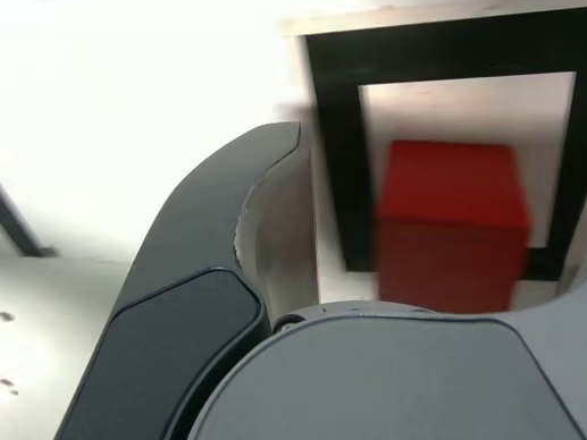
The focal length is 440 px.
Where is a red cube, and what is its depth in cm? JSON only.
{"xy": [453, 223], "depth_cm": 11.7}
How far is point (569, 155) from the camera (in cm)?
14.2
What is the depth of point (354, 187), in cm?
16.9
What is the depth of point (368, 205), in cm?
17.3
